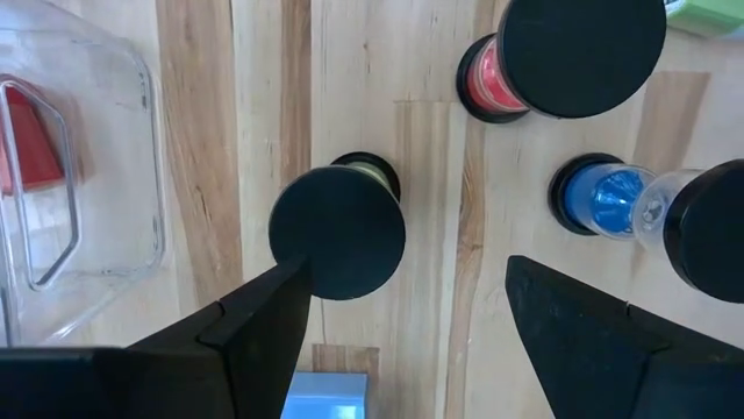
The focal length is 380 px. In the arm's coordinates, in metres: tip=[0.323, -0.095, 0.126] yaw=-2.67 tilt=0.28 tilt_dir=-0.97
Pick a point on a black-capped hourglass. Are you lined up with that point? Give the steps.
Black-capped hourglass: pixel (338, 228)
Going straight down, the gripper lands at: (407, 265)
Error right in the image ~ -0.023 m
Error up in the image ~ 0.013 m
Image right, in the arm's axes = (cos(yaw), sin(yaw)) = (cos(-2.67), sin(-2.67)) = (-0.891, -0.454)
Image up, in the arm's axes = (-sin(yaw), cos(yaw)) = (0.454, -0.891)
Move = error right * image right + error up * image up = -0.023 * (-0.891, -0.454) + 0.013 * (0.454, -0.891) = (0.026, -0.001) m
Goal = tip + move = (0.323, -0.095) + (0.026, -0.001) = (0.349, -0.096) m
Distance to move = sqrt(0.026**2 + (-0.001)**2) = 0.026 m
Lined up (within 0.02 m)? 0.026 >= 0.02, so no
